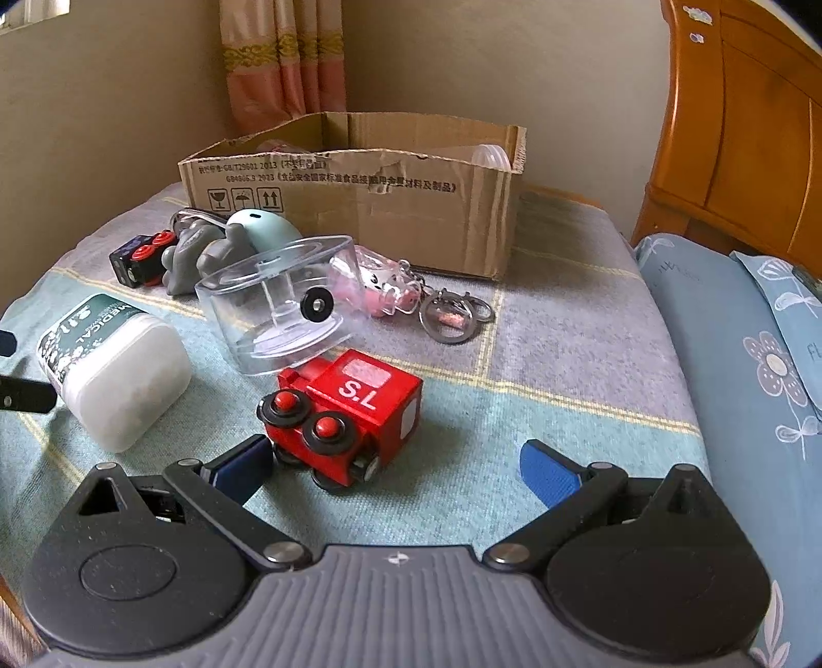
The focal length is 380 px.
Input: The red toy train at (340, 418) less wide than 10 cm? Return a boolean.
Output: True
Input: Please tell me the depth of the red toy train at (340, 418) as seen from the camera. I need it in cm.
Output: Looks like 12.6 cm.
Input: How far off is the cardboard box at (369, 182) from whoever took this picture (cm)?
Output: The camera is 21.2 cm from the cardboard box at (369, 182).
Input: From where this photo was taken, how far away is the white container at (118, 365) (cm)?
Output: Roughly 12.9 cm.
